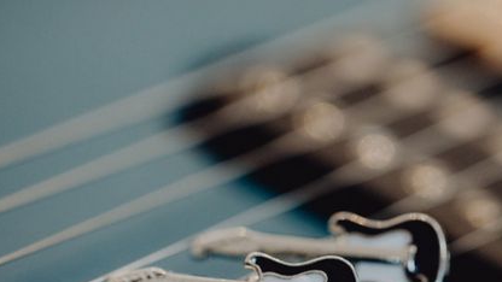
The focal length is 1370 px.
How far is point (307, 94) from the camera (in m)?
0.191
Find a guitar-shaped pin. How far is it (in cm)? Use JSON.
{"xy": [360, 242], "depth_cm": 16.0}
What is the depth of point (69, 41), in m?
0.201
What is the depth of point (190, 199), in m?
0.178
